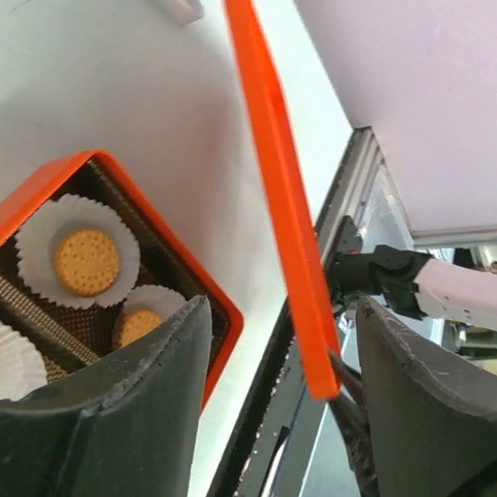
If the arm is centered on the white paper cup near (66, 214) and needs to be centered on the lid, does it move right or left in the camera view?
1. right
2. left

1.

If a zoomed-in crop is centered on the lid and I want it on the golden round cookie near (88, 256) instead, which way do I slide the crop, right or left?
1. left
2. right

1.

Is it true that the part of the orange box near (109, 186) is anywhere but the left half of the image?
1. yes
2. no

2.

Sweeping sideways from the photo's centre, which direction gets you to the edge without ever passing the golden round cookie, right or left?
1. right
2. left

1.

